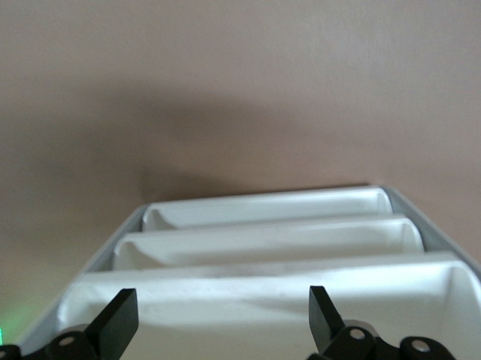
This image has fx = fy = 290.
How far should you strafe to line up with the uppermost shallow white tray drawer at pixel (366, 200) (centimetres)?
right by 13.6
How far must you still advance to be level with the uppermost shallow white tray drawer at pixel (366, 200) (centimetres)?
13.5
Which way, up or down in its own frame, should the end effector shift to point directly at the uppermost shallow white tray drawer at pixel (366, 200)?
up
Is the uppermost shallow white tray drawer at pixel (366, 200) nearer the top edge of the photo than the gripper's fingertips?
yes
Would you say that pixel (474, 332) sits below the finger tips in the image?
yes
